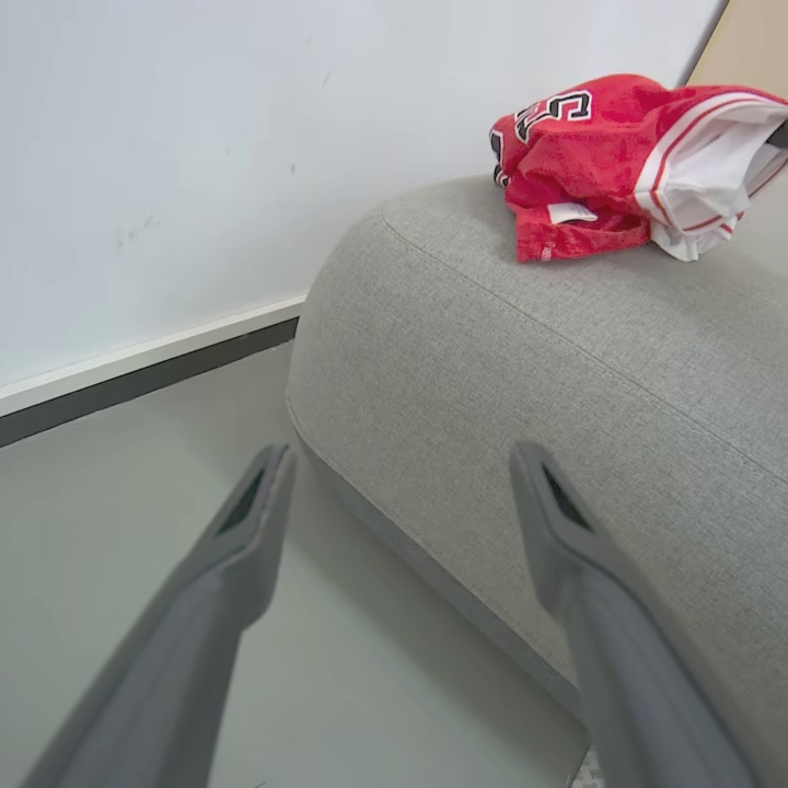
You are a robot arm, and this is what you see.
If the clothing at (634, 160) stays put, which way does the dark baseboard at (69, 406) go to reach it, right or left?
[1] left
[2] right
2

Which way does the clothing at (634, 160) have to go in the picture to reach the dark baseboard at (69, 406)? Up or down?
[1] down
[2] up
1

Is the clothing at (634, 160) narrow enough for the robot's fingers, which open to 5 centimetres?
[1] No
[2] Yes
1

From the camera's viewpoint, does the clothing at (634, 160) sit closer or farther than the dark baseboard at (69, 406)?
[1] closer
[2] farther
1

